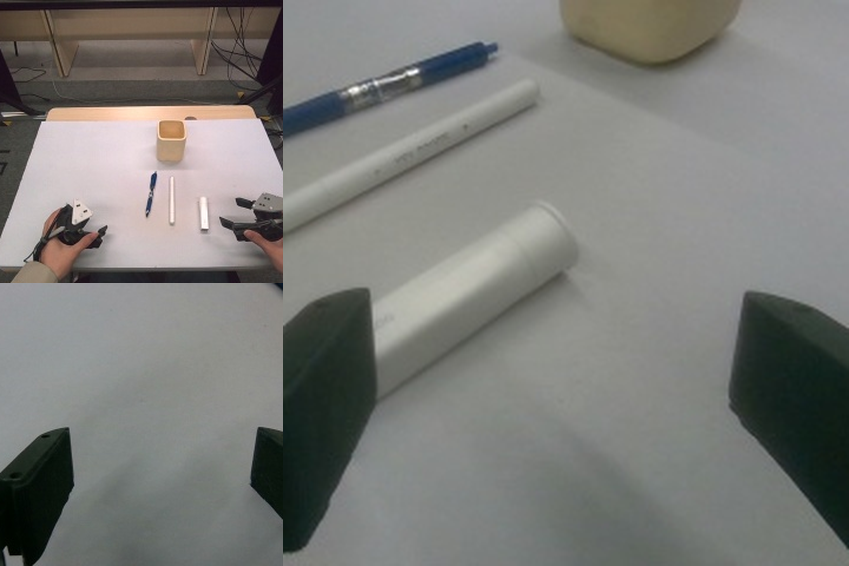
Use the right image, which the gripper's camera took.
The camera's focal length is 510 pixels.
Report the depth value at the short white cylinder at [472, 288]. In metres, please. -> 0.159 metres
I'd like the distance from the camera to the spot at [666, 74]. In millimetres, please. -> 285 millimetres
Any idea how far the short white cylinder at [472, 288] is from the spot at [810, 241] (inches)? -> 5.1 inches
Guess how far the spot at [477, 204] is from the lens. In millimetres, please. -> 210 millimetres
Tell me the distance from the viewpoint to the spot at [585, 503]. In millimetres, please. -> 137 millimetres
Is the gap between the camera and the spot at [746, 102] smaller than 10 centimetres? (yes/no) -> no
